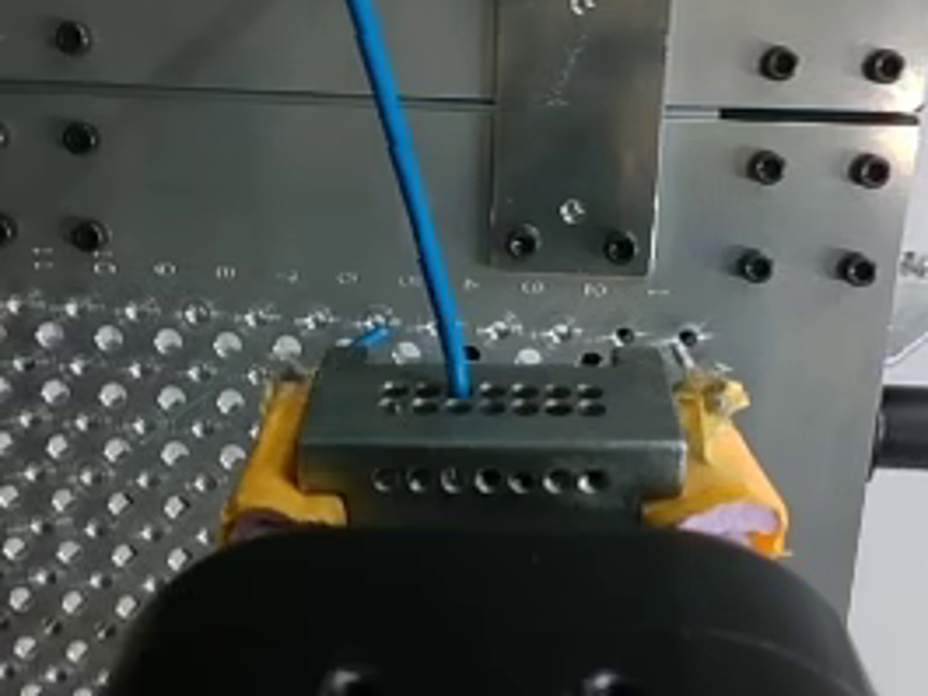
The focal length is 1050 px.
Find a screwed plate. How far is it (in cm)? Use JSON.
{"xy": [583, 96], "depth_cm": 33.4}
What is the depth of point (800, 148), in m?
0.335
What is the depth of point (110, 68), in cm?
33.1
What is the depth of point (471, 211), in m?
0.351
